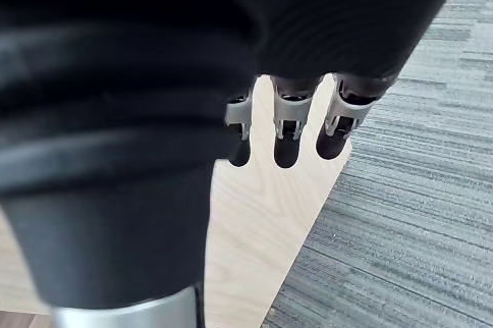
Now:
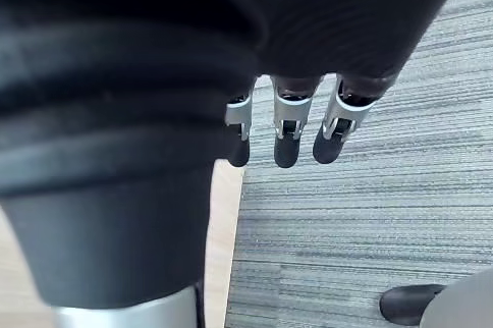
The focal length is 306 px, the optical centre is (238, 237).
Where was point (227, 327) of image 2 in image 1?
[274, 307]
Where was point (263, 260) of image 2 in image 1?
[334, 256]
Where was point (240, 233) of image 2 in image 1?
[320, 222]
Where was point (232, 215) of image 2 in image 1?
[318, 201]
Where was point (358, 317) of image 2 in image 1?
out of view
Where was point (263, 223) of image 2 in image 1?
[347, 220]
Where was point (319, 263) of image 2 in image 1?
[393, 281]
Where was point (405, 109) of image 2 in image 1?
out of view
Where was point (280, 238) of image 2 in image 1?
[360, 242]
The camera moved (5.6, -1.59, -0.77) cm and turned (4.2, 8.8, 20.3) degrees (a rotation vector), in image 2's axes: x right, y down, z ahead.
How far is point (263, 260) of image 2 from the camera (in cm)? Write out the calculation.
Match in image 1: (334, 256)
Lens distortion: small
Corrected for the turn = (334, 256) rotated by (-4.2, -8.8, -20.3) degrees = (290, 252)
Disparity in x = 290 - 263 = 27 px
Pixels from centre = 290 - 238 = 52 px
Depth = (focal length · move right - pixels from centre · move ahead) / disparity = (306 · 5.6 - 52 · (-0.77)) / 27 = (1713.6 - (-40.04)) / 27 = 1753.64 / 27 = 64.9 cm
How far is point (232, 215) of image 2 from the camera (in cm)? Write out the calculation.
Match in image 1: (318, 201)
Lens distortion: small
Corrected for the turn = (318, 201) rotated by (-4.2, -8.8, -20.3) degrees = (257, 207)
Disparity in x = 257 - 232 = 25 px
Pixels from centre = 257 - 238 = 19 px
Depth = (focal length · move right - pixels from centre · move ahead) / disparity = (306 · 5.6 - 19 · (-0.77)) / 25 = (1713.6 - (-14.63)) / 25 = 1728.23 / 25 = 69.1 cm
